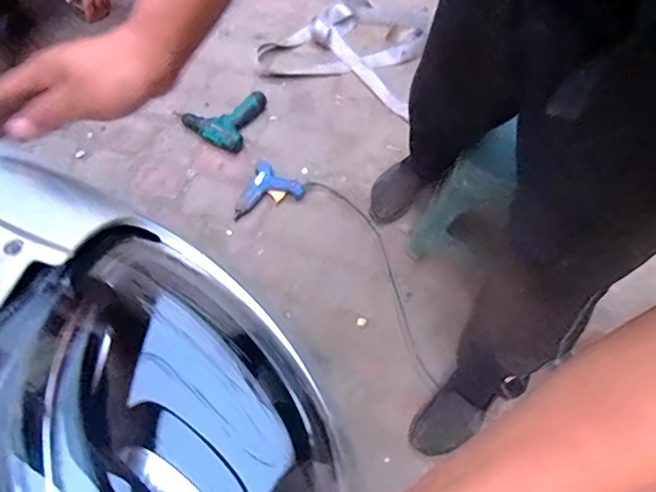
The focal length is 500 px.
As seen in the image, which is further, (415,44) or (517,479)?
(415,44)

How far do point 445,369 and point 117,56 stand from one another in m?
0.96

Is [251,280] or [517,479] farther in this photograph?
[251,280]

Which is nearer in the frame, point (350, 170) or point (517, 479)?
point (517, 479)

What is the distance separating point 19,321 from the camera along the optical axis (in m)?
0.32

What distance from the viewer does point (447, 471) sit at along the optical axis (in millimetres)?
343

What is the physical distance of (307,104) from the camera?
1.41m

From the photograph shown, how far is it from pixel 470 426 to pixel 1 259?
3.139 ft

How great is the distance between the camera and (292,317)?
1170 millimetres

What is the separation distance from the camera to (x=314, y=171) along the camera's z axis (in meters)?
1.33

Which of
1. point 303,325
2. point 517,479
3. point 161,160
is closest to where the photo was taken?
point 517,479

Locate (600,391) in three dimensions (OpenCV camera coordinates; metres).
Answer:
(0.160, 0.086, 0.309)

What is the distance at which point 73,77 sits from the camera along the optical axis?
1.181 feet

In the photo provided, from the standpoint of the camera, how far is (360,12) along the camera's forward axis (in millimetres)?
1571

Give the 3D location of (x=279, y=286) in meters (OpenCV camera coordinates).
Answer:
(-0.118, 0.097, 1.196)

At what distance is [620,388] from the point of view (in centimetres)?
30.4

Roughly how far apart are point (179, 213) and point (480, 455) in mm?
1054

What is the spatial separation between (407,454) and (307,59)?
110.6 cm

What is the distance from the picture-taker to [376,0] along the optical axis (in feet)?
5.28

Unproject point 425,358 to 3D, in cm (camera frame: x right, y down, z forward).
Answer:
(21.7, 25.1, 113.9)

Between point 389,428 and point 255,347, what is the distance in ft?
2.42

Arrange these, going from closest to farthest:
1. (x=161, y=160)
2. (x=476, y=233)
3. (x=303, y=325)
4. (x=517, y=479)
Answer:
(x=517, y=479) < (x=476, y=233) < (x=303, y=325) < (x=161, y=160)

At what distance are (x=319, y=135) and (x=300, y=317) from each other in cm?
51.6
